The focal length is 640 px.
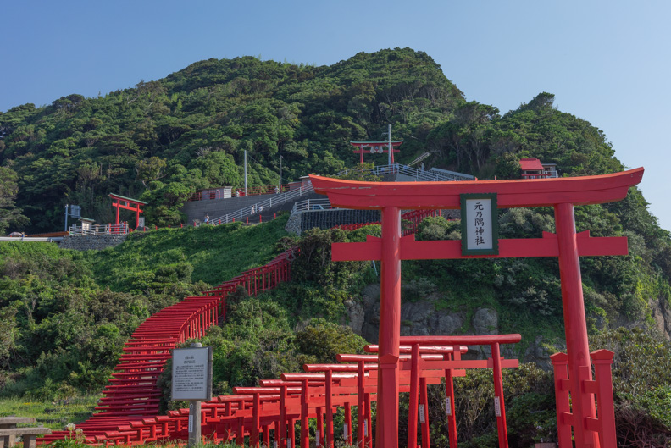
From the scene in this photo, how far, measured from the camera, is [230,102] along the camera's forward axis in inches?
2907

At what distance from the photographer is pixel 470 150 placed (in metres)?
42.8

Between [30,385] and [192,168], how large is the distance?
30044mm

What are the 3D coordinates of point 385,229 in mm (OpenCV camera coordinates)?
(760, 75, 9779)

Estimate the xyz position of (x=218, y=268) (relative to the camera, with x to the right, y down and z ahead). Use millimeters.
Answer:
(-5128, 1920, 28588)

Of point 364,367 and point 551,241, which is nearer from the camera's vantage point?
point 551,241

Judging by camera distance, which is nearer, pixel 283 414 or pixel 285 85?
pixel 283 414

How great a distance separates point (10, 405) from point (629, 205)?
3031 centimetres

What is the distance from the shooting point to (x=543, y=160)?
3839cm

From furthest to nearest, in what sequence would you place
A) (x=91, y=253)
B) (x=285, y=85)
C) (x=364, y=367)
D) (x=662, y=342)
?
(x=285, y=85) → (x=91, y=253) → (x=662, y=342) → (x=364, y=367)

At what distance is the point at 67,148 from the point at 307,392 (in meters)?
58.1

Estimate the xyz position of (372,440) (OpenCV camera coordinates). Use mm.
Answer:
(742, 4306, 12907)

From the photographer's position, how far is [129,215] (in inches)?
1854

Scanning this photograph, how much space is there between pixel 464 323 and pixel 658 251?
1573 centimetres

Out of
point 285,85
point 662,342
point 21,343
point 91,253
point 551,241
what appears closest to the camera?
point 551,241

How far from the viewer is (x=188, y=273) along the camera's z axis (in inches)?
1103

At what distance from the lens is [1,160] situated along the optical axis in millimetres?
68303

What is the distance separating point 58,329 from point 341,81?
58.2 meters

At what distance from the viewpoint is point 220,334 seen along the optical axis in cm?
1965

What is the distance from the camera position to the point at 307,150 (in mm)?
57667

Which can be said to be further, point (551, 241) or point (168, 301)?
point (168, 301)

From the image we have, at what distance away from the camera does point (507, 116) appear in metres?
49.3

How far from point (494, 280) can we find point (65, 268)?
19.4m
